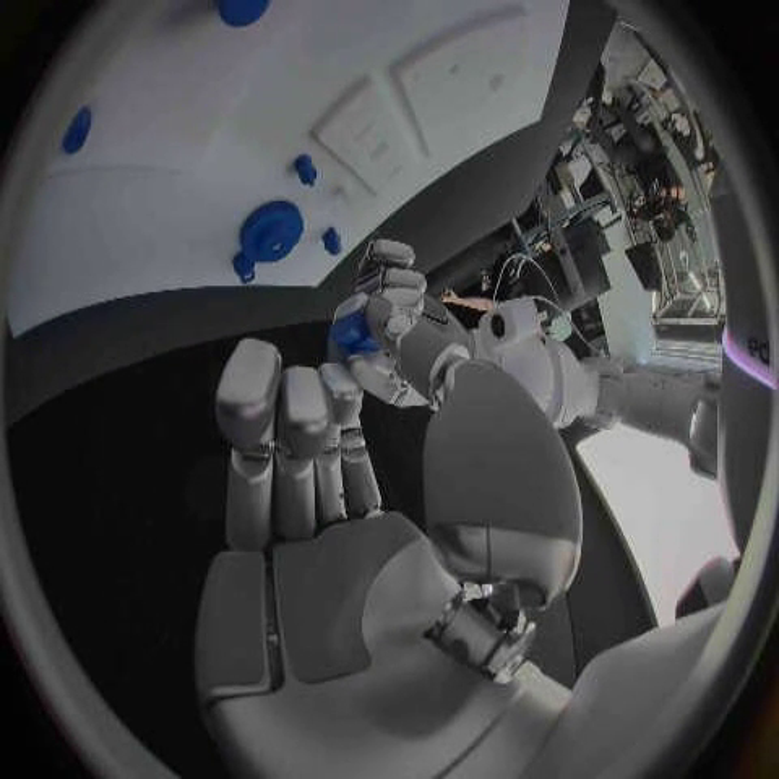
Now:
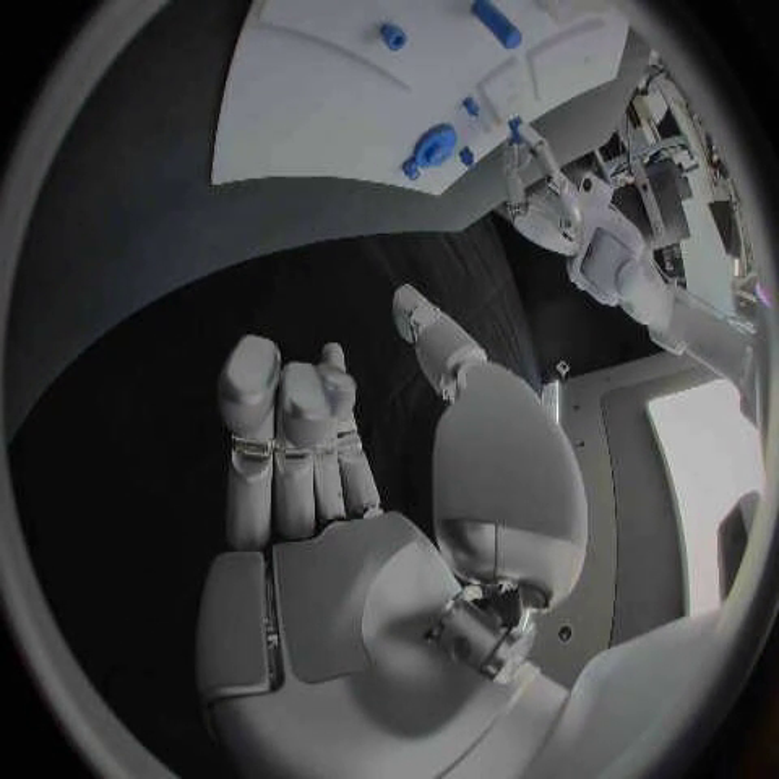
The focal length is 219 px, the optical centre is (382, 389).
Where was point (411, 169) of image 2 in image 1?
[245, 266]
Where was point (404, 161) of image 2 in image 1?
[234, 257]
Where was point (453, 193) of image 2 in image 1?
[341, 281]
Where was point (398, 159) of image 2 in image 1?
[224, 257]
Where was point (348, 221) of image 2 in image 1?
[195, 329]
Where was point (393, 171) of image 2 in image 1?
[225, 271]
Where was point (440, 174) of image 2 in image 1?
[306, 263]
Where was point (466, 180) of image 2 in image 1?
[353, 266]
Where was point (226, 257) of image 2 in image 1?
[56, 384]
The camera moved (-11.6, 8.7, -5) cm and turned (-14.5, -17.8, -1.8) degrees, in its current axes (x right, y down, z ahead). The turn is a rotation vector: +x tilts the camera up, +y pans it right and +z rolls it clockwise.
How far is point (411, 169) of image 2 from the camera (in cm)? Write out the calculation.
In image 1: (245, 266)
Lens distortion: too large to triangulate
Depth by eye ≈ 23.1 cm
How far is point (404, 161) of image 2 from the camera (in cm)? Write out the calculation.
In image 1: (234, 257)
Lens distortion: too large to triangulate
Depth by eye ≈ 22.8 cm
